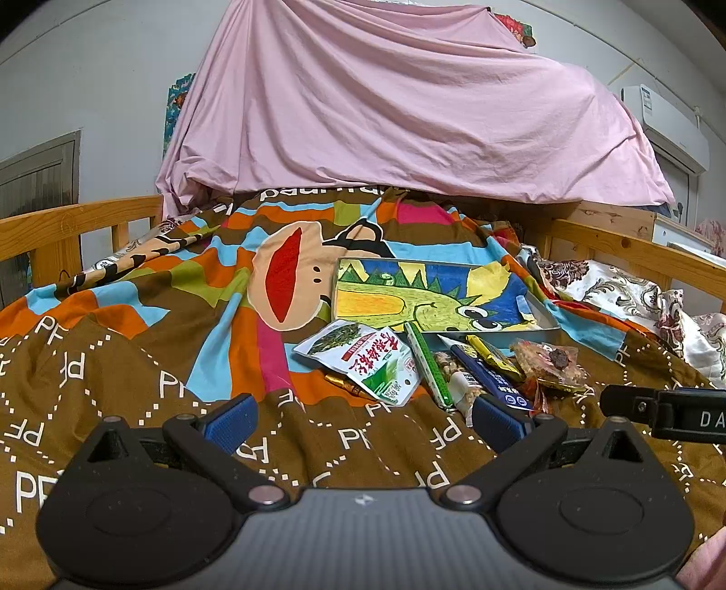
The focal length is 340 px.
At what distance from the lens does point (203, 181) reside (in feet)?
2.57

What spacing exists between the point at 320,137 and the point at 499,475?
970 millimetres

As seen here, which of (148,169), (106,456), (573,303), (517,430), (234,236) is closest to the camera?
(106,456)

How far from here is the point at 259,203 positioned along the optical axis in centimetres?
76.6

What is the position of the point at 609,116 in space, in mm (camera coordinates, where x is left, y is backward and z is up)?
(-750, -691, 612)

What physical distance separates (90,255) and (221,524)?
1600 mm

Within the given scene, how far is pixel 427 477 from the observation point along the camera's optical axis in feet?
0.77

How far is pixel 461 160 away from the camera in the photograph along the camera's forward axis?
80.0 cm

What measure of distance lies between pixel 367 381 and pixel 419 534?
0.993 ft

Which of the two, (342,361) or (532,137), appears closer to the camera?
(342,361)

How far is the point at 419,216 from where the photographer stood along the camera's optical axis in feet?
2.55

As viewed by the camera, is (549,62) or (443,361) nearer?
(443,361)

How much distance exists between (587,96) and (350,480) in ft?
3.64

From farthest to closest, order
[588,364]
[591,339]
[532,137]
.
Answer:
[532,137] → [591,339] → [588,364]

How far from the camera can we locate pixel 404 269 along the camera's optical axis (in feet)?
2.17

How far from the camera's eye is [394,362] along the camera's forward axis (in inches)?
15.04

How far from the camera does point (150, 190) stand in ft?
3.38

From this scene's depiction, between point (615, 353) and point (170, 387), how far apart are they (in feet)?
1.79

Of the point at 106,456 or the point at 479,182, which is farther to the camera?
the point at 479,182

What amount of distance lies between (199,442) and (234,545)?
0.132 ft

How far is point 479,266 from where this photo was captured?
677mm

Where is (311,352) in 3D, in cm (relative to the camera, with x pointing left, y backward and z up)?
(6.2, -38.3, -4.2)

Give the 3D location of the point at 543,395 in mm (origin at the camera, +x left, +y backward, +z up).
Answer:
(-201, -334, -90)
